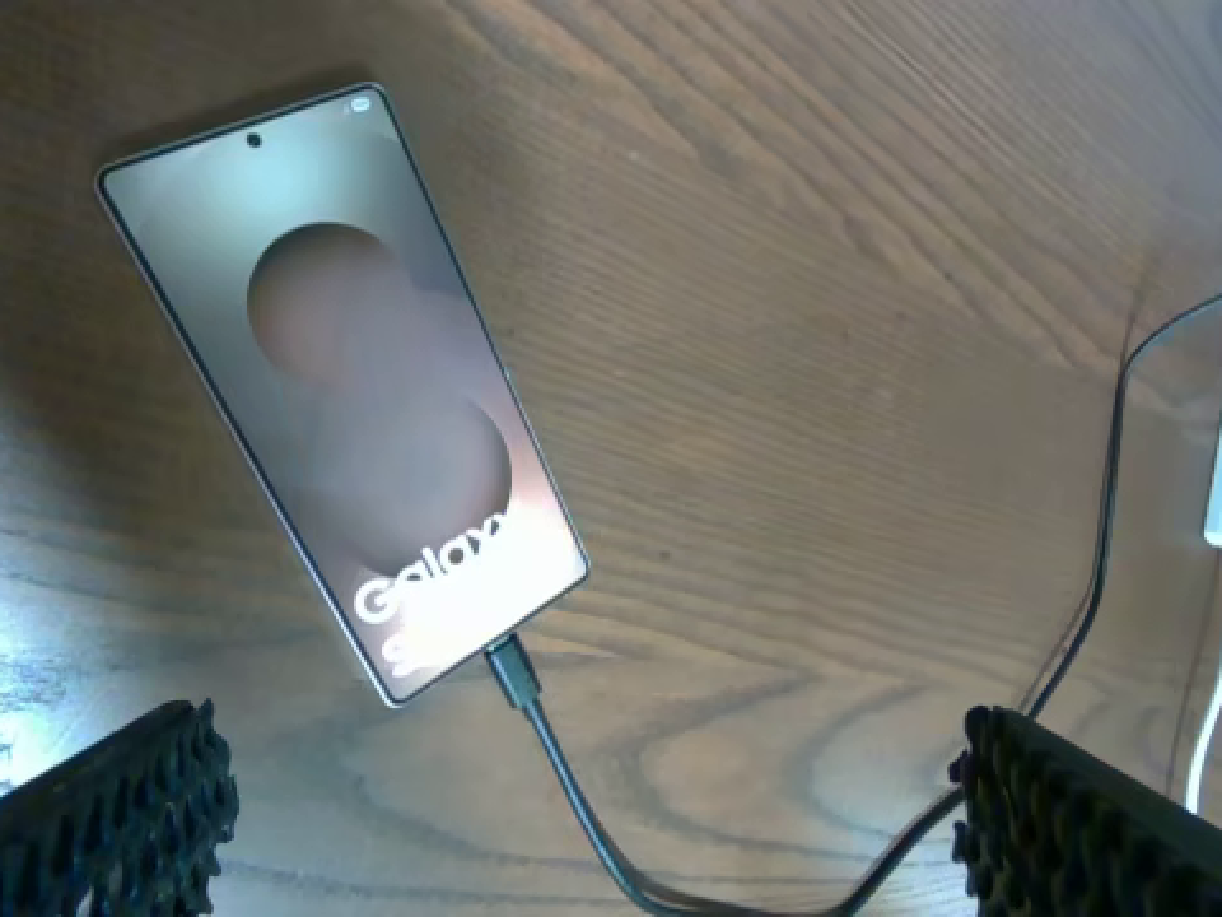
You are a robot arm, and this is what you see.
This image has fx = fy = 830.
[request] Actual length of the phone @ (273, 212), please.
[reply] 16.1 centimeters
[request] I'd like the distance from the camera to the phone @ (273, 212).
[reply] 21.6 centimeters
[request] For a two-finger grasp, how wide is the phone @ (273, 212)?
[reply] 7.7 centimeters
